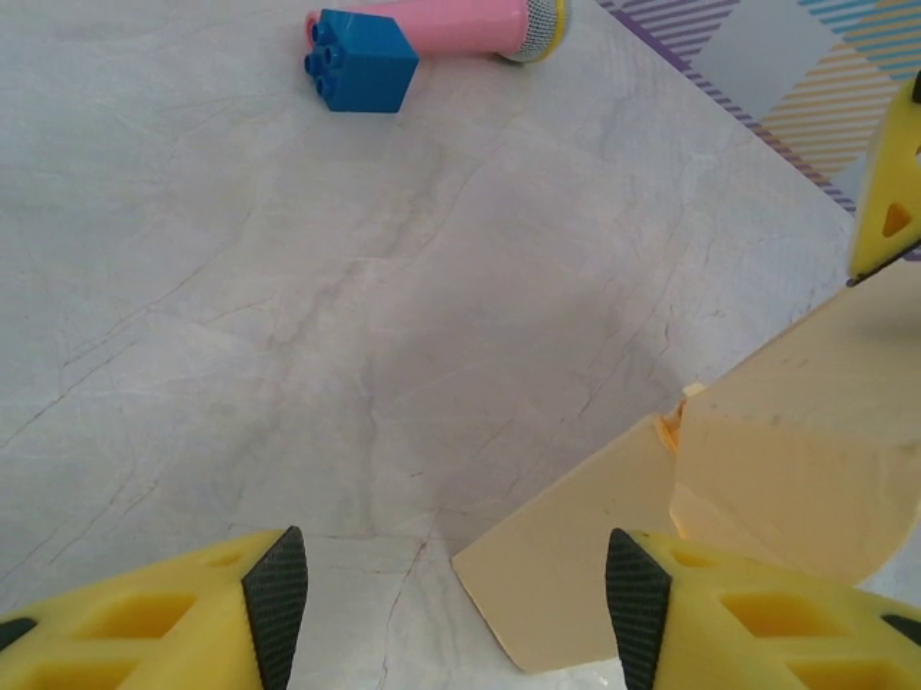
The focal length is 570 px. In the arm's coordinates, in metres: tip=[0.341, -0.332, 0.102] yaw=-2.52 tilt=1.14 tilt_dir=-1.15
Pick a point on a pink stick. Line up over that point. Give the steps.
Pink stick: pixel (454, 20)
Where the gripper would land: (335, 642)
Offset right in the picture ≈ 0.020 m
Offset up in the picture ≈ 0.304 m
Picture right, in the arm's axes = (cos(yaw), sin(yaw)) = (cos(-2.52), sin(-2.52)) = (-0.813, -0.582)
Picture up, in the arm's axes = (-sin(yaw), cos(yaw)) = (0.582, -0.813)
Move = offset right · picture right + offset up · picture up = 0.020 · (-0.813, -0.582) + 0.304 · (0.582, -0.813) = (0.161, -0.259) m
Goal = tip + move = (0.341, -0.332) + (0.161, -0.259) = (0.502, -0.591) m
Length of the move = √(0.161² + (-0.259)²) = 0.305 m
Lined up already (within 0.02 m)? 0.305 ≥ 0.02, so no
